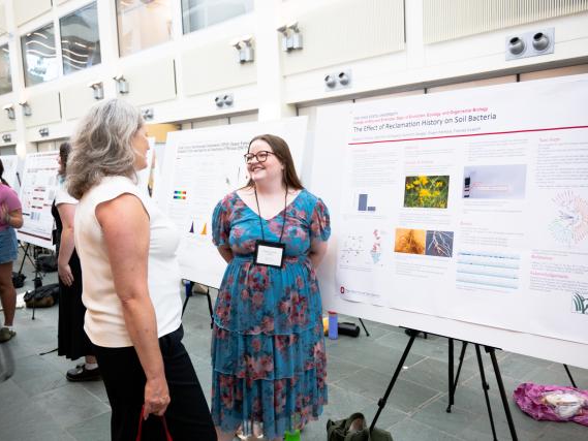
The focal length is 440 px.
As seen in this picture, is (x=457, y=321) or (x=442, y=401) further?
(x=442, y=401)

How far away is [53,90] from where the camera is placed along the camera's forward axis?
10864mm

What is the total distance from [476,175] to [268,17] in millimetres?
5435

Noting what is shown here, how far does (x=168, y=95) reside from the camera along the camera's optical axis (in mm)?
8062

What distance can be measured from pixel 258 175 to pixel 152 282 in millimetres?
839

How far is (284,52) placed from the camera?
248 inches

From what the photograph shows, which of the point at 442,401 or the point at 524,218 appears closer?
the point at 524,218

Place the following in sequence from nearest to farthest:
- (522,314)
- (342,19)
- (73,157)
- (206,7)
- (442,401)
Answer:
1. (73,157)
2. (522,314)
3. (442,401)
4. (342,19)
5. (206,7)

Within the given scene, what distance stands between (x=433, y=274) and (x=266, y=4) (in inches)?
223

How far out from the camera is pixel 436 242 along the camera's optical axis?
1.81m

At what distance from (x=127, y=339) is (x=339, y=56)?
5.13 m

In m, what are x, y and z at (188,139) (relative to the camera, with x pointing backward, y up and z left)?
(-3.34, 0.60, 0.79)

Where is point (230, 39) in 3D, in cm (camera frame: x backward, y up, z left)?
(-684, 278, 97)

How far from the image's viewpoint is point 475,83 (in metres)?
4.78

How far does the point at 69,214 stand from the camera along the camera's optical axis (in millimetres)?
2719

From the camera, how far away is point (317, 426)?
251 centimetres

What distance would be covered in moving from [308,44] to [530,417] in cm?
507

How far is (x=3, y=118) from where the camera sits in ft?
41.5

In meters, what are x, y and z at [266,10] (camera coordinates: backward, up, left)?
(-6.32, 2.99, 0.40)

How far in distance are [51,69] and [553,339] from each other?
12417 mm

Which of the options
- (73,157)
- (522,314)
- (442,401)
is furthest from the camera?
(442,401)

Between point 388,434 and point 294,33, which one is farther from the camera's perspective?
point 294,33

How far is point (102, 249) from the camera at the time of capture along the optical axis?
1.25 m
